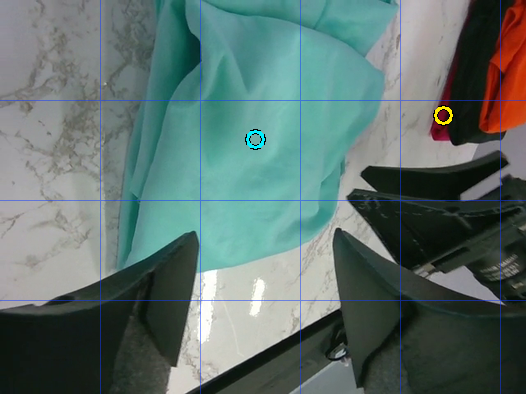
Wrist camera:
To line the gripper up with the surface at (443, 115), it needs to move 0.25m right.
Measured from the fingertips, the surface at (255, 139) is 0.07m away.
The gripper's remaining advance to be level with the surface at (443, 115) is 0.29m.
